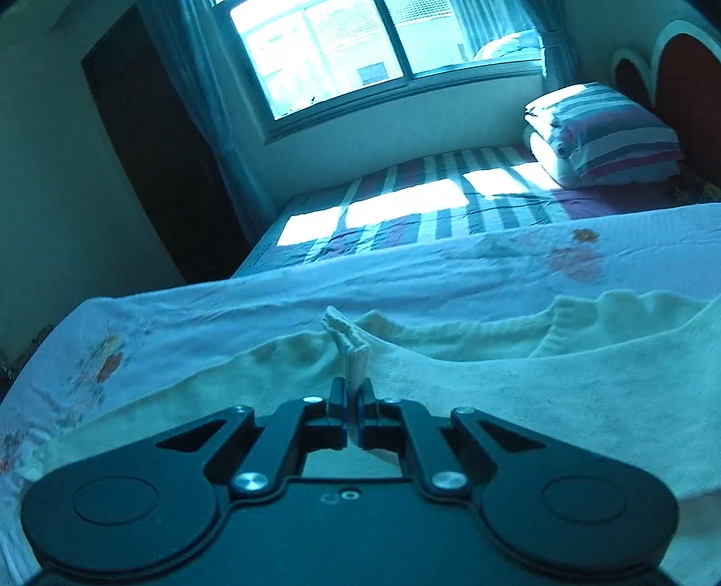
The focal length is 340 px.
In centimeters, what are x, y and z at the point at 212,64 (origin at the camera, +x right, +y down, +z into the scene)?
(-80.5, -139.1, 141.6)

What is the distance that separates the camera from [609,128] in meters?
0.731

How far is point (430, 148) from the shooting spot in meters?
1.600

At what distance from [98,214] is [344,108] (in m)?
1.880

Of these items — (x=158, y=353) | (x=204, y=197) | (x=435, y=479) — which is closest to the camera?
(x=435, y=479)

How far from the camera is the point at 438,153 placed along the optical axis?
160.5 centimetres

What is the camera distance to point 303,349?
0.916 feet

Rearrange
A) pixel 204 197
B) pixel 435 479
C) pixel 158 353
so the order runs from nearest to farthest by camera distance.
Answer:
pixel 435 479 < pixel 158 353 < pixel 204 197

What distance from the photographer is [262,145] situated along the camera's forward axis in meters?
1.740

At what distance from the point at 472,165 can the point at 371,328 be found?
54.38 inches

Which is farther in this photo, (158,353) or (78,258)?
(78,258)

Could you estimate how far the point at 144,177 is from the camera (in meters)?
2.024

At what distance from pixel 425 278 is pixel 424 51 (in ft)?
9.503

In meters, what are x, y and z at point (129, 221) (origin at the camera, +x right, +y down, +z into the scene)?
(-1.731, -0.681, 2.116)

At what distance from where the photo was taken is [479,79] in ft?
4.273

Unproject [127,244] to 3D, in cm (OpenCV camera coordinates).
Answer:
(-172.0, -49.1, 211.6)

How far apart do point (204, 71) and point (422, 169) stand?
51.81 inches

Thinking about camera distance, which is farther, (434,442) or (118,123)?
(118,123)

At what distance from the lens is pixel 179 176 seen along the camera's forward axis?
1.956m

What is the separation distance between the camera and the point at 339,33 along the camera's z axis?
1373mm

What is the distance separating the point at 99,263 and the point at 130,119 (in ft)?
3.496

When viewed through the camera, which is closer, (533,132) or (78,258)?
(533,132)

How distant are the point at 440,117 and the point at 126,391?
1725mm
